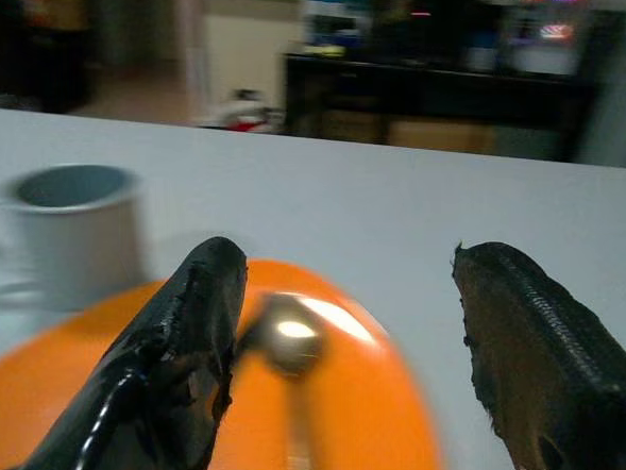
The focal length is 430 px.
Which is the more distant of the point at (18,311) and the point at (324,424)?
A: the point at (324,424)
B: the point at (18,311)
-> B
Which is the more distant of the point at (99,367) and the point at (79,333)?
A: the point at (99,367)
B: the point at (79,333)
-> B
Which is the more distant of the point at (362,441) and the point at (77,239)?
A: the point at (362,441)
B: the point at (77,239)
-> B
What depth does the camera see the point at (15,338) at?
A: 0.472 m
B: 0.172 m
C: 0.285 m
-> C
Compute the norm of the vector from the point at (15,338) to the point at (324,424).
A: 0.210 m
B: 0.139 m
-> A
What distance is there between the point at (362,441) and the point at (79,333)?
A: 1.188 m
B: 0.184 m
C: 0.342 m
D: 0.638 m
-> B
